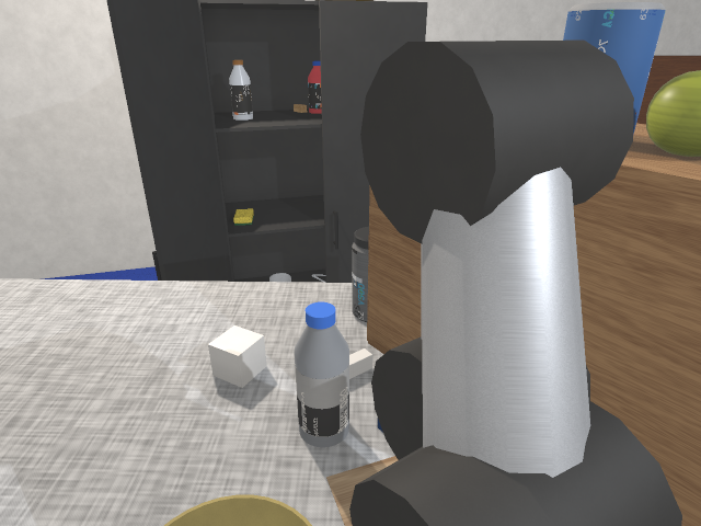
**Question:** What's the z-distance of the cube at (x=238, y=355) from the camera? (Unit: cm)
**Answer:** 57.3 cm

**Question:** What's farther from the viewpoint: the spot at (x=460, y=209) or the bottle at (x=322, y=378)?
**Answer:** the bottle at (x=322, y=378)

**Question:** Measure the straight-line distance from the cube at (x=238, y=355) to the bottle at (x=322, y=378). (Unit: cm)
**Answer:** 15.2 cm

